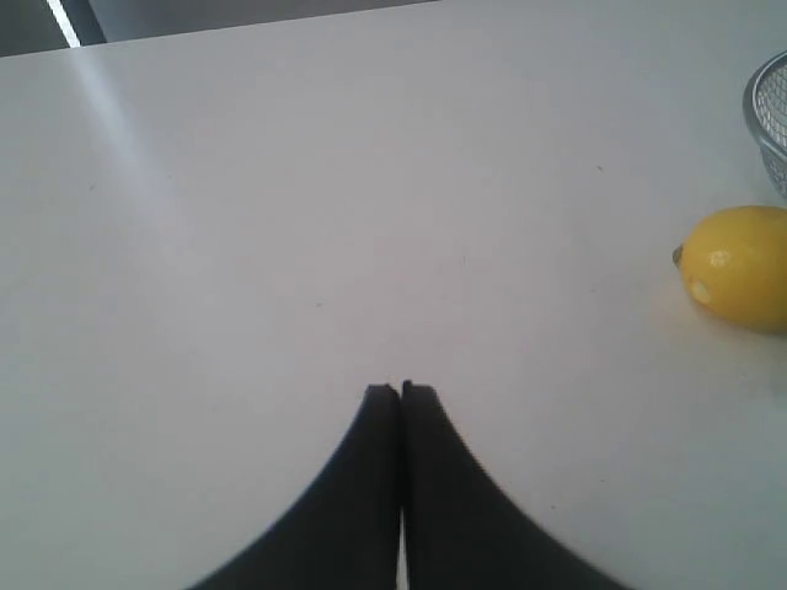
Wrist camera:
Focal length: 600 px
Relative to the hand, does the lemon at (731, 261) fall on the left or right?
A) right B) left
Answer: A
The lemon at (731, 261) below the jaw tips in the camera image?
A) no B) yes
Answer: A
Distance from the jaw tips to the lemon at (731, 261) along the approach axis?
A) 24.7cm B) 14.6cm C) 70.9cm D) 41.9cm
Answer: B
